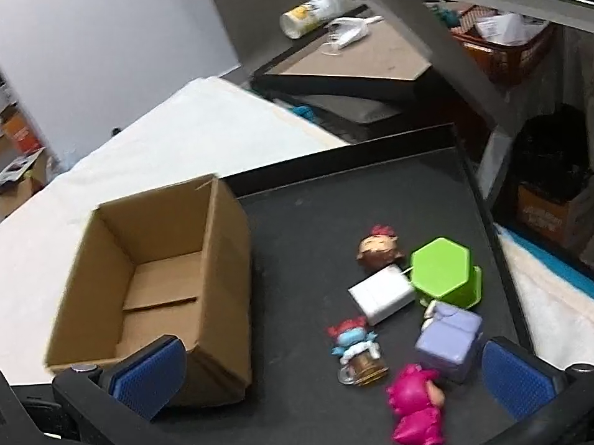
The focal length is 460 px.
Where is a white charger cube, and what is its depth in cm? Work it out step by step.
Location: (386, 293)
Endpoints: (372, 275), (395, 312)
Apparent size = sqrt((395 - 372)^2 + (312 - 275)^2) = 44 px
True size ≈ 3.9 cm
Distance from the camera = focal length * true size / apparent size = 460 * 3.9 / 44 = 40.8 cm
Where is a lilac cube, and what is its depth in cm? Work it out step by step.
Location: (448, 337)
Endpoints: (438, 370), (459, 307)
Apparent size = sqrt((459 - 438)^2 + (370 - 307)^2) = 66 px
True size ≈ 5.0 cm
Distance from the camera = focal length * true size / apparent size = 460 * 5.0 / 66 = 34.8 cm
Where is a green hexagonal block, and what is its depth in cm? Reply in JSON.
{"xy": [445, 276], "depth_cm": 35.4}
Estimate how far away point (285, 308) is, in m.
0.43
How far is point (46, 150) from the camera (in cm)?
161.9
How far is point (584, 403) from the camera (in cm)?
7.3
